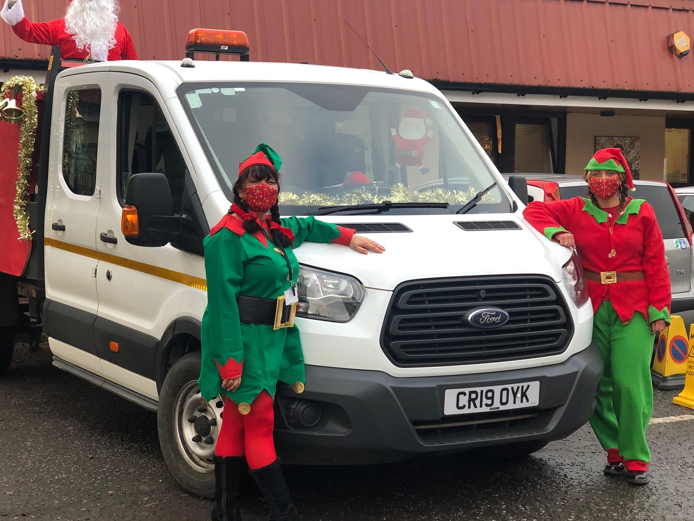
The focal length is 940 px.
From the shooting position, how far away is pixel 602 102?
47.3 ft

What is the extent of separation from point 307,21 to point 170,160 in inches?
305

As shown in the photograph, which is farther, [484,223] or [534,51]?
[534,51]

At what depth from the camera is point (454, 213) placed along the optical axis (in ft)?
16.7

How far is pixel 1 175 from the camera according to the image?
686cm

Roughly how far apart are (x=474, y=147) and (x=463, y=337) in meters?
1.77

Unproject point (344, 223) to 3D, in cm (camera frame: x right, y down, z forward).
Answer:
(-1, -19, 472)

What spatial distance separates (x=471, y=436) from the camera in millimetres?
4458

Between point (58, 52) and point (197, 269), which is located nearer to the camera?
point (197, 269)

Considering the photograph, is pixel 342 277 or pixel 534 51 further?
pixel 534 51

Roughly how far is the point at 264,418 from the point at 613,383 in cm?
217

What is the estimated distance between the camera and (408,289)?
4283 mm

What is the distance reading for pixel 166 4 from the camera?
11556 mm

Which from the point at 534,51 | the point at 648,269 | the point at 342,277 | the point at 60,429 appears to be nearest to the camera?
the point at 342,277

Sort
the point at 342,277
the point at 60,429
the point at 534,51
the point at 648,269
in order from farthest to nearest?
1. the point at 534,51
2. the point at 60,429
3. the point at 648,269
4. the point at 342,277

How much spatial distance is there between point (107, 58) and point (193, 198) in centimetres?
286

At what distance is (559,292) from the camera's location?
4650 mm

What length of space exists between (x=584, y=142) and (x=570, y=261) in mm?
11998

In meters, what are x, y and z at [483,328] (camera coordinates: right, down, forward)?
(0.64, 0.32, 4.38)

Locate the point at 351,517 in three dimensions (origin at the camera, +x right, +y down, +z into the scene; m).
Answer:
(0.02, 1.29, 4.71)

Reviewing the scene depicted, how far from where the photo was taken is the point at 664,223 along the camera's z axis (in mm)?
8778

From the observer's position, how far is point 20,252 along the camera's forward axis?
6.61m

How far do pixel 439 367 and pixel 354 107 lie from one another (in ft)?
6.06
